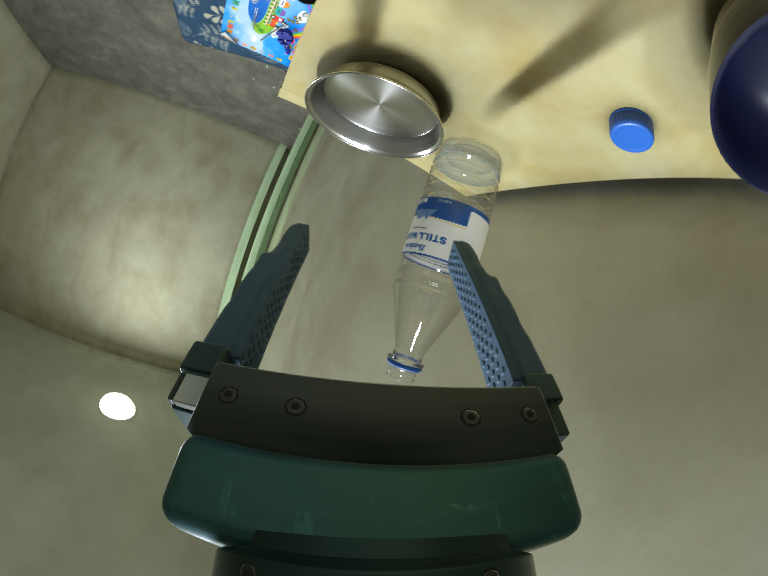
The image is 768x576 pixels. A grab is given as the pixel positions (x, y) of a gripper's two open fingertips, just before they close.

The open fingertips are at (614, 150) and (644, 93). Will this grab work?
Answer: Yes

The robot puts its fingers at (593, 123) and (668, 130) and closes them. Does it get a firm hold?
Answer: Yes

